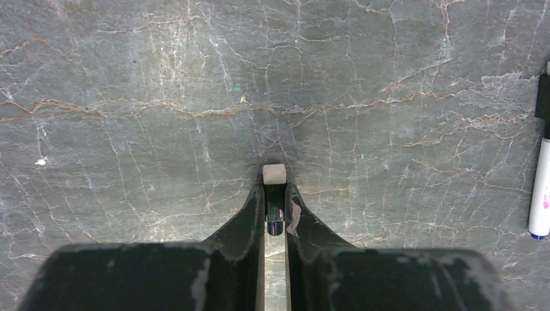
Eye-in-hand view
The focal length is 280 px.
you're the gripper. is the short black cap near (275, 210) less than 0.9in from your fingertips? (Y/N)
N.
